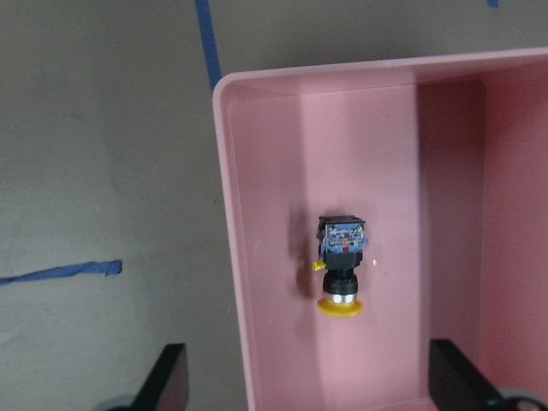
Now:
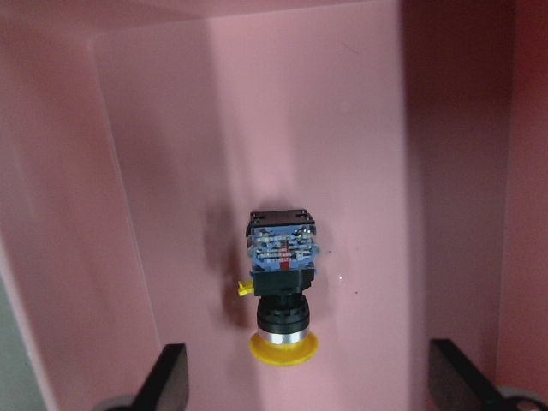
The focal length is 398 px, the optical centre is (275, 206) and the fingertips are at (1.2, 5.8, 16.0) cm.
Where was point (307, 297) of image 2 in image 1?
[356, 273]
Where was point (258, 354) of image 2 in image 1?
[324, 310]
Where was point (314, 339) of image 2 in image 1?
[359, 303]
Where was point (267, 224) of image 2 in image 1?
[336, 222]
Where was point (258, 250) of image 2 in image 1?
[329, 239]
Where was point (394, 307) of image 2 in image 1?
[410, 284]
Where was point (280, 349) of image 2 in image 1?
[339, 307]
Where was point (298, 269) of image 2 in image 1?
[354, 252]
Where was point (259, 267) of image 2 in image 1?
[330, 250]
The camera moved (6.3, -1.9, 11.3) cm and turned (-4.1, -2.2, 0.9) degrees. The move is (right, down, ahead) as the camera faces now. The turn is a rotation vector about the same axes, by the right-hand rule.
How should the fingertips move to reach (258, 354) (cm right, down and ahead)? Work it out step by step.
In image 1: (324, 310)
Lens distortion: small
Without the rotation = (324, 310) rotated by (4.1, 2.2, -0.9) degrees = (340, 280)
Disparity in x = 340 - 258 = 82 px
Pixels from centre = 340 - 275 = 65 px
Depth = (focal length · move right - pixels from centre · move ahead) / disparity = (398 · 6.3 - 65 · 11.3) / 82 = (2507.4 - 734.5) / 82 = 1772.9 / 82 = 21.6 cm
Right of the camera = (x - centre x) · depth / focal length = (258 - 275) · 21.6 / 398 = -0.9 cm
Down from the camera = (y - centre y) · depth / focal length = (354 - 206) · 21.6 / 398 = 8.0 cm
Offset = (right, down, depth) - fingertips = (-0.9, 8.0, 21.6) - (1.2, 5.8, 16.0) = (-2.1, 2.2, 5.6) cm
Would the fingertips close on that exact spot? no
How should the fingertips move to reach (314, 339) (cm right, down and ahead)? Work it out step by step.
In image 1: (359, 303)
Lens distortion: small
Without the rotation = (359, 303) rotated by (4.1, 2.2, -0.9) degrees = (375, 273)
Disparity in y = 273 - 339 = -66 px
Pixels from centre = 273 - 206 = 67 px
Depth = (focal length · move down - pixels from centre · move ahead) / disparity = (398 · (-1.9) - 67 · 11.3) / (-66) = (-756.2 - 757.1) / (-66) = -1513.3 / (-66) = 22.9 cm
Right of the camera = (x - centre x) · depth / focal length = (314 - 275) · 22.9 / 398 = 2.2 cm
Down from the camera = (y - centre y) · depth / focal length = (339 - 206) · 22.9 / 398 = 7.7 cm
Offset = (right, down, depth) - fingertips = (2.2, 7.7, 22.9) - (1.2, 5.8, 16.0) = (1.0, 1.9, 6.9) cm
Would the fingertips close on that exact spot? no
